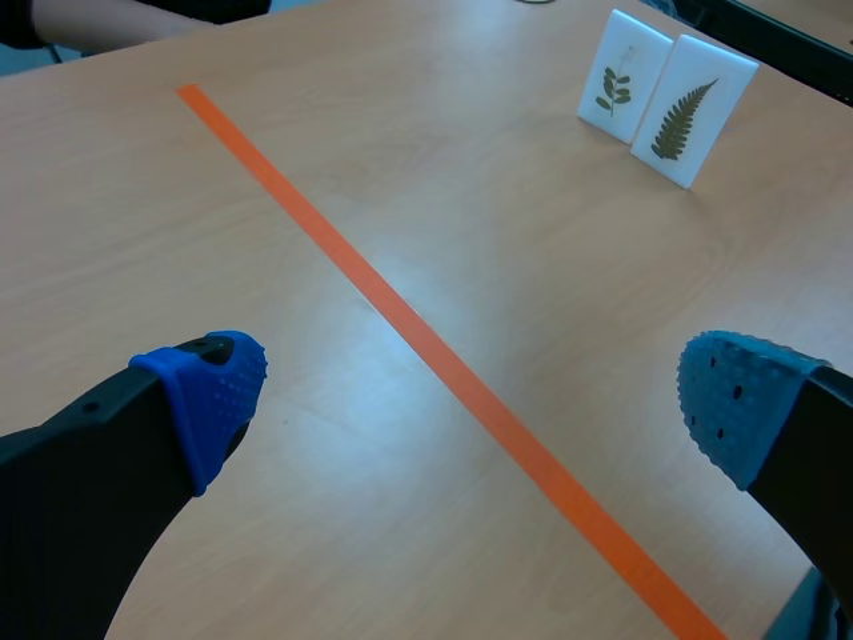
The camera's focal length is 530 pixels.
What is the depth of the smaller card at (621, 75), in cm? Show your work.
Real size ~ 6.0 cm
Opposite edges: (594, 64), (654, 90)
Apparent size = sqrt((654 - 594)**2 + (90 - 64)**2) = 65 px
Depth = focal length * real size / apparent size = 530 * 6.0 / 65 = 48.9 cm
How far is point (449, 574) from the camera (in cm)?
26.3
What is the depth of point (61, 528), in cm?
6.4
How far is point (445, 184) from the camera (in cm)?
43.5
